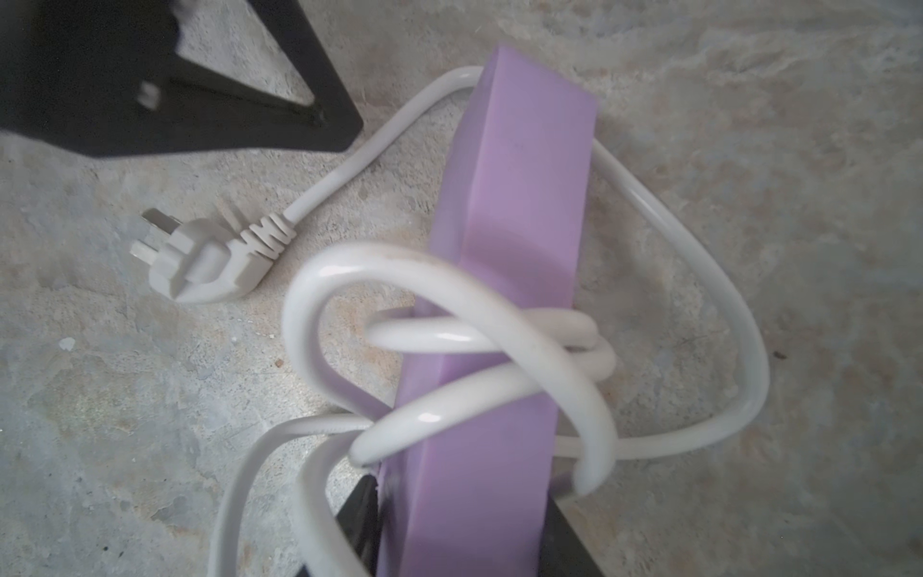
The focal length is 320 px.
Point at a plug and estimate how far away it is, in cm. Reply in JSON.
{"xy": [209, 265], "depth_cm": 15.0}
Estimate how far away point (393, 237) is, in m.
0.15
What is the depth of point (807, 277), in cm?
12.6
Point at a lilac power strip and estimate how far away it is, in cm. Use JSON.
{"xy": [466, 485], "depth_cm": 6.8}
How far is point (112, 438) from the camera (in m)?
0.16
